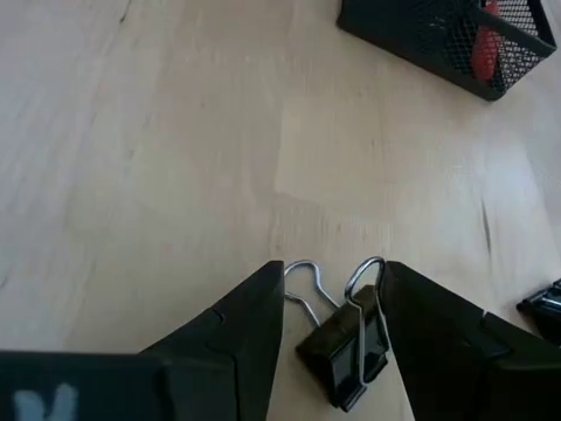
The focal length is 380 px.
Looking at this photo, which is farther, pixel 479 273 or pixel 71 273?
pixel 479 273

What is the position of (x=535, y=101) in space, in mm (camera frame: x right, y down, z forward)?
(164, -70, 238)

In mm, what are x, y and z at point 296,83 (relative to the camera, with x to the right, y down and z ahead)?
(7, -52, 156)

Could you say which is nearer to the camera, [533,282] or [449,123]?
[533,282]

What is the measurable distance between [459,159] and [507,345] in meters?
0.133

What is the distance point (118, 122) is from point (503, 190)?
166mm

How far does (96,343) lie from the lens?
8.5 cm

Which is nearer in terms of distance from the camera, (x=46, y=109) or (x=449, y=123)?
(x=46, y=109)

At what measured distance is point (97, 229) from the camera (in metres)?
0.097

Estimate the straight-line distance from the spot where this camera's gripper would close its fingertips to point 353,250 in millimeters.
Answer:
20

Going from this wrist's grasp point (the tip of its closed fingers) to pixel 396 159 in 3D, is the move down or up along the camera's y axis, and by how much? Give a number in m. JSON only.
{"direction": "up", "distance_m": 0.041}

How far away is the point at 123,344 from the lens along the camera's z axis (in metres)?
0.087

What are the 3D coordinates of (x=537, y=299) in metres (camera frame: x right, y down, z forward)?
(0.100, 0.035, 0.144)

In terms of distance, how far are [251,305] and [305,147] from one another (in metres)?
0.077

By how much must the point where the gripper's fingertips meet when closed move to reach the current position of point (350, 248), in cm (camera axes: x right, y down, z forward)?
(1.0, -0.7, 1.5)

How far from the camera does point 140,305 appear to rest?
92 mm

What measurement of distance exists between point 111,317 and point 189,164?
1.95 inches

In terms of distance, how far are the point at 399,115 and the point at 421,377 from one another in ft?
0.429

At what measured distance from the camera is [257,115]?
0.138 meters

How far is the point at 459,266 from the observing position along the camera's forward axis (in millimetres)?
139

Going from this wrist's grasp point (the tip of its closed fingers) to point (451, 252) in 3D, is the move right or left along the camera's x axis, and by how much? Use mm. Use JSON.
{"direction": "right", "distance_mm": 52}

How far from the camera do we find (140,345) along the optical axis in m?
0.088

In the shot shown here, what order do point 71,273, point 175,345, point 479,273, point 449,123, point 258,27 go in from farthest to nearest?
point 449,123 → point 258,27 → point 479,273 → point 71,273 → point 175,345

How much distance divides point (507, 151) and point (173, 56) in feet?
0.559

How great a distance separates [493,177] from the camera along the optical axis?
0.178 metres

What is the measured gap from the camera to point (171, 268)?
9.9cm

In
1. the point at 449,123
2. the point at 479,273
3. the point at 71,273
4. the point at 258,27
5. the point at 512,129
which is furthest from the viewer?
the point at 512,129
